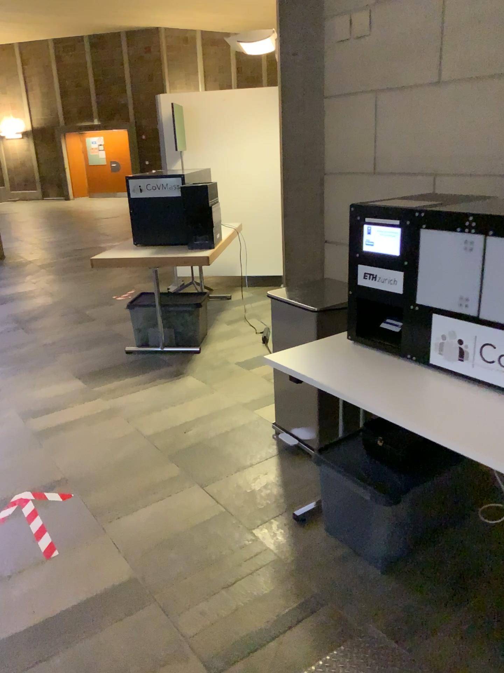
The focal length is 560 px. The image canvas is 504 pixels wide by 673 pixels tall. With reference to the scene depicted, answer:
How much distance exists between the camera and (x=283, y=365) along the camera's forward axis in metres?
1.94

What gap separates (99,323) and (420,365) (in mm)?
3488

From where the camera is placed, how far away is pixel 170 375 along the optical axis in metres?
3.72

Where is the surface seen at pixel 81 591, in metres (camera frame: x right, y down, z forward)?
(-0.59, 0.91, 1.93)

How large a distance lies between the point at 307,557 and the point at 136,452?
1.11m

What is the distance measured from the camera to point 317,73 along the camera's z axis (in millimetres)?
3059

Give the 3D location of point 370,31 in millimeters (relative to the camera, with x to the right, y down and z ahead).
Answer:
(588, -1466, 2752)

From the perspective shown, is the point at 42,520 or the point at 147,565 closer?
the point at 147,565

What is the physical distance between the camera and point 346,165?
10.1 ft

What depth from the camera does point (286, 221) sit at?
3.40 m

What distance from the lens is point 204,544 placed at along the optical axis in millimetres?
2133

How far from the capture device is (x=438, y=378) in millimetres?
1770

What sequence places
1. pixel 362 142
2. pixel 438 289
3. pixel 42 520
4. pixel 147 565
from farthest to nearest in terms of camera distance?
pixel 362 142 > pixel 42 520 > pixel 147 565 > pixel 438 289

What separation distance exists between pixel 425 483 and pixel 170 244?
270 cm

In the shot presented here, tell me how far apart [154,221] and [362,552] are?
2934 mm

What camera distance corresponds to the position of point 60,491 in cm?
249

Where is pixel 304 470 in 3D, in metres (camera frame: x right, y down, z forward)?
(0.25, 0.66, 2.60)

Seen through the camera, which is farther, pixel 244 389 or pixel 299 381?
pixel 244 389

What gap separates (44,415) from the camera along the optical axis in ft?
10.6

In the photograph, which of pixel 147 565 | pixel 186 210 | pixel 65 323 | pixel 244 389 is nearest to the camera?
pixel 147 565

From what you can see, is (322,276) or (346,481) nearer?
(346,481)

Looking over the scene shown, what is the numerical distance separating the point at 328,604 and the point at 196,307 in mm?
2959

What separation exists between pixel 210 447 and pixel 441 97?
1975 millimetres
